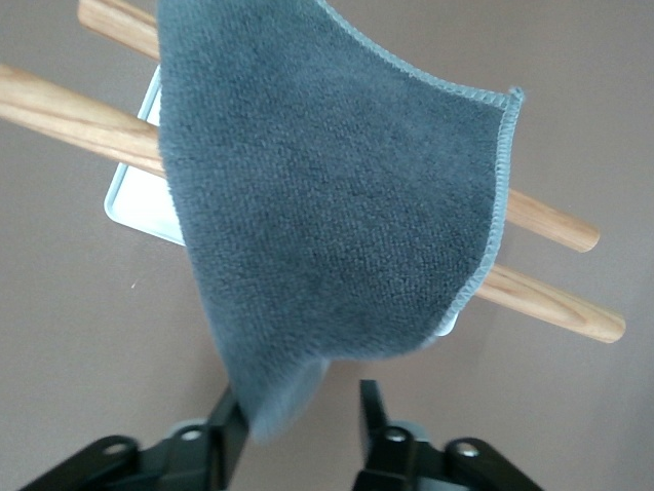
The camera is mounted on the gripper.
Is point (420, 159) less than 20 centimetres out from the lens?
yes
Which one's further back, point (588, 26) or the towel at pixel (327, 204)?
Point (588, 26) is farther.
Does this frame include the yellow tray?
no
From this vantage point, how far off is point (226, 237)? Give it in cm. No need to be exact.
Around 12 centimetres.
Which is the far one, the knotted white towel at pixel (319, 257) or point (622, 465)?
I don't see the knotted white towel anywhere in the frame.
